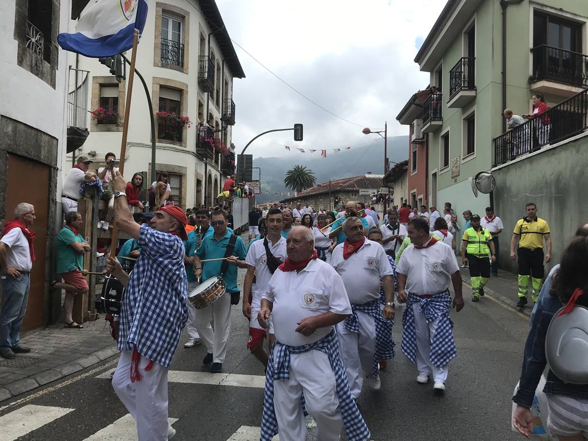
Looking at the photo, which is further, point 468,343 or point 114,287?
point 468,343

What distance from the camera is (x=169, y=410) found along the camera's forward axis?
4846mm

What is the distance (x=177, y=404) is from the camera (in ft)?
16.4

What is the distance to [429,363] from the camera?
5.70 m

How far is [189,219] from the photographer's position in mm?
14193

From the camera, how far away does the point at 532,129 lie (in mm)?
15272

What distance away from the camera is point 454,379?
5921 millimetres

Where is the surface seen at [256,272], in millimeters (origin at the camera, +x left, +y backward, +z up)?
(433, -6164, -606)

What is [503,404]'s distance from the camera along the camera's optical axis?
508cm

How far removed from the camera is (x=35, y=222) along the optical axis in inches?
322

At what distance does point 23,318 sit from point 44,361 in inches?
55.9

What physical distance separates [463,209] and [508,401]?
1654 centimetres

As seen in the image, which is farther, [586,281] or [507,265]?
[507,265]

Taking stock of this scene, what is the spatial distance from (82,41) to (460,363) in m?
5.81

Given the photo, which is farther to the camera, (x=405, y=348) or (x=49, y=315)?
(x=49, y=315)

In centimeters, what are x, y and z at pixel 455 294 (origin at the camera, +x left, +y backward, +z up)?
(-183, -603, -83)

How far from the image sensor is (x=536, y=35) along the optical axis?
18.7 metres

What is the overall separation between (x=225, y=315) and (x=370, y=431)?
2.59 meters

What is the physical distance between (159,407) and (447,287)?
3564mm

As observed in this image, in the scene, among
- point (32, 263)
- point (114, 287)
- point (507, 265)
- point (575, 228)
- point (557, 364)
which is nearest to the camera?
point (557, 364)

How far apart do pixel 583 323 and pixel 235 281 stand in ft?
15.8

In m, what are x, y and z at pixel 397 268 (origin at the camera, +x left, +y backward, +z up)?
(-1.18, -6.05, -0.55)

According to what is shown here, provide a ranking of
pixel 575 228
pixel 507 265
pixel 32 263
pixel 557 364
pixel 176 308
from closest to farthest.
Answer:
pixel 557 364, pixel 176 308, pixel 32 263, pixel 575 228, pixel 507 265
